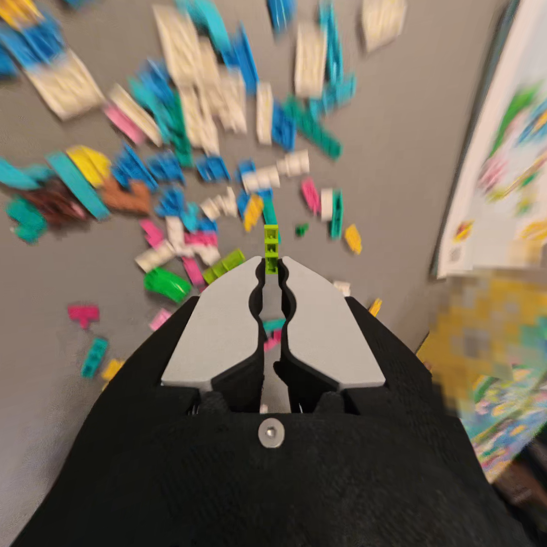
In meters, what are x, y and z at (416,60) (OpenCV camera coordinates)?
(0.092, -0.138, 0.148)

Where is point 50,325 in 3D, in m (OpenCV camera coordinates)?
(-0.151, 0.035, 0.155)

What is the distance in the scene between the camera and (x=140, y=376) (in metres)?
0.064

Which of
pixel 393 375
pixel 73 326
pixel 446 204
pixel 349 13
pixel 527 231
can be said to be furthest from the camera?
pixel 527 231

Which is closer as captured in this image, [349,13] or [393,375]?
[393,375]

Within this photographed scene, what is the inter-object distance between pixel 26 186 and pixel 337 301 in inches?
6.54

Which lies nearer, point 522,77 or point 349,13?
point 349,13

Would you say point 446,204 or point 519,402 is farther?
point 519,402

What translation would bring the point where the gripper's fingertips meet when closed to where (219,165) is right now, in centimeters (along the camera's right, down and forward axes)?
(-3.4, -5.8, 0.0)

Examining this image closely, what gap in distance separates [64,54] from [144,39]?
0.037 meters

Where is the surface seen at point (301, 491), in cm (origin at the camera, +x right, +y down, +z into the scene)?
(0.5, 3.9, 4.1)

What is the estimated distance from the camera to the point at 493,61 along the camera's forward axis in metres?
0.160

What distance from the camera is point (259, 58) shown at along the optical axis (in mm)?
129

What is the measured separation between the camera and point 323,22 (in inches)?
4.99

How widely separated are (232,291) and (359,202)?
0.437ft

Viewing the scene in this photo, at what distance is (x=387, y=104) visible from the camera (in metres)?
0.155

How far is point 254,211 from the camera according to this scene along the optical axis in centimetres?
15.6

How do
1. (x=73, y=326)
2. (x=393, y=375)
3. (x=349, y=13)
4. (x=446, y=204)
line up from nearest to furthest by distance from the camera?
1. (x=393, y=375)
2. (x=349, y=13)
3. (x=73, y=326)
4. (x=446, y=204)

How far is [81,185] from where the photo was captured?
126 mm

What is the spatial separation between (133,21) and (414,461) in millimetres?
198

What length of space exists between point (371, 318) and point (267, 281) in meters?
0.110

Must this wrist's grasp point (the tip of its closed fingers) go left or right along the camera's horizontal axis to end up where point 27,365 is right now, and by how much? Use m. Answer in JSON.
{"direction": "left", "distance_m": 0.173}

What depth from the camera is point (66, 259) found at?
0.143 m

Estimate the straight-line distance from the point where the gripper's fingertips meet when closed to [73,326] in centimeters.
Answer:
14.8

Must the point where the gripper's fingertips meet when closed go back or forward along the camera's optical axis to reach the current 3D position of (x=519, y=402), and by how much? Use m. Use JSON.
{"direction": "forward", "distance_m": 0.097}

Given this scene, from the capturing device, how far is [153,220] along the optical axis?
0.147 meters
